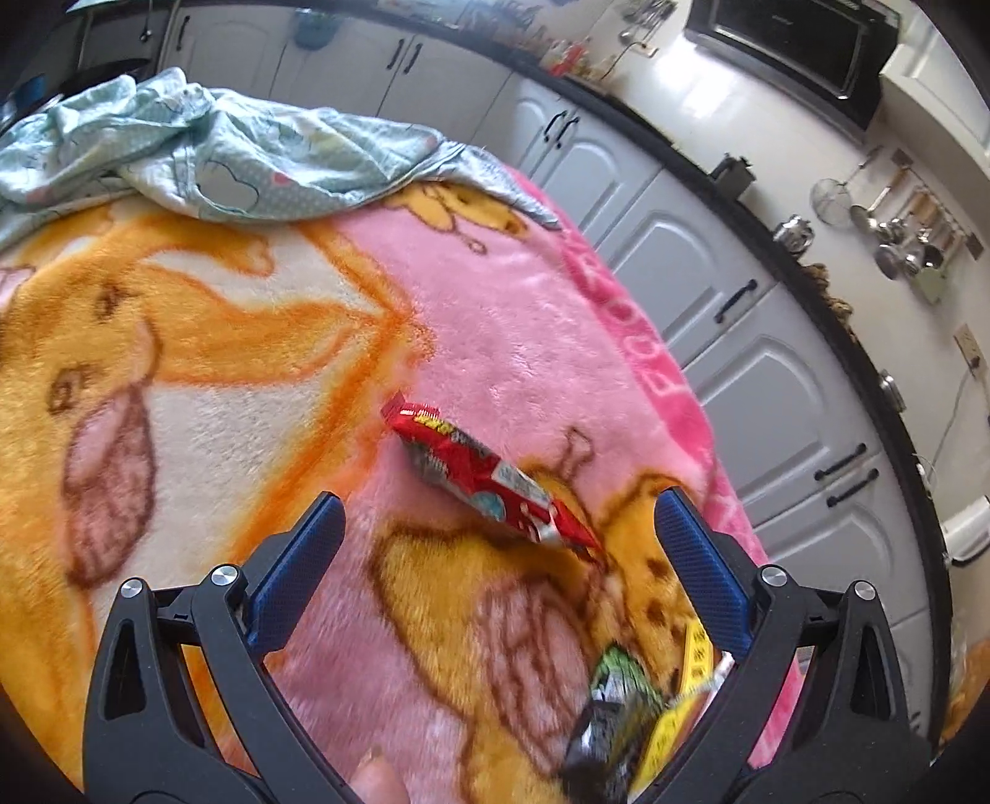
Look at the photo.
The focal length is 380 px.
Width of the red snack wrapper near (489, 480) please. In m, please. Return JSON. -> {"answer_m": 0.024}
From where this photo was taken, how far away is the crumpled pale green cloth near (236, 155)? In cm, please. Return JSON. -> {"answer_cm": 16.7}
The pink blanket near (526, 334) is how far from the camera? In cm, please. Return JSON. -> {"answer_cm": 24.7}
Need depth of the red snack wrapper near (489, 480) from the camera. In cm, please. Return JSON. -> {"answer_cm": 15.1}
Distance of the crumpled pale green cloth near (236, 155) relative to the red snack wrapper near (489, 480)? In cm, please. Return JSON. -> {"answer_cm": 25.2}
